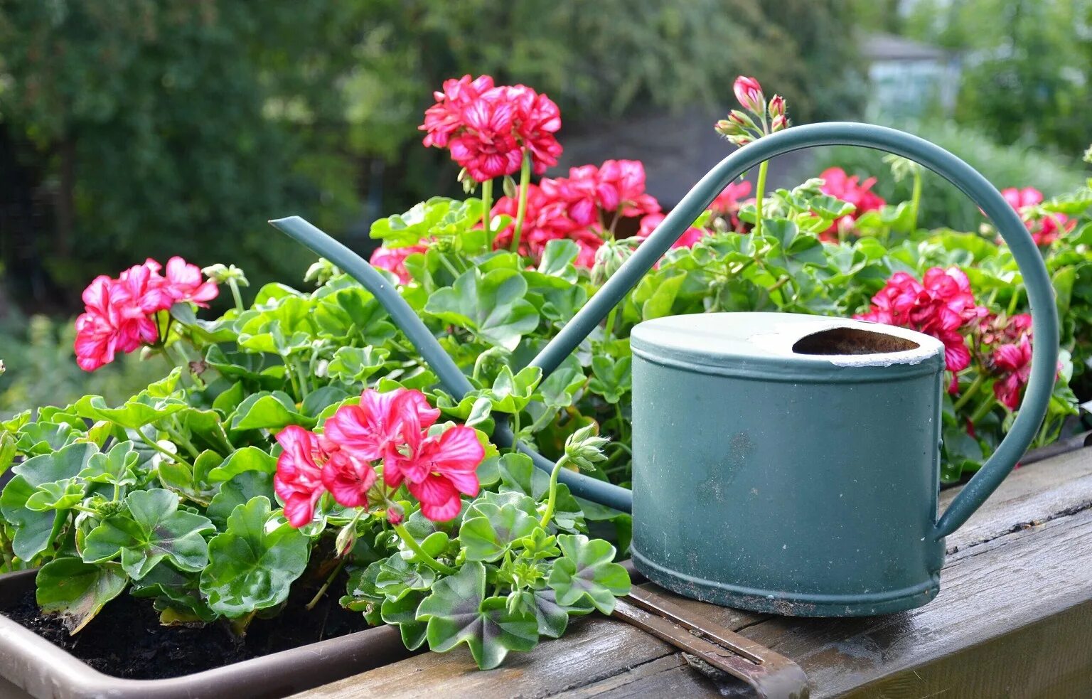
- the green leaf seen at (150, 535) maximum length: 6.4 centimeters.
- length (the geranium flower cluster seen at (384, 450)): 9.4 centimeters.
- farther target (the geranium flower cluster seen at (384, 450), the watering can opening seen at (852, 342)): The watering can opening.
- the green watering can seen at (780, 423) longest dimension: 37.2 centimeters.
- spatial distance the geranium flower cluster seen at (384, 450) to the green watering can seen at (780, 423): 18.8 centimeters.
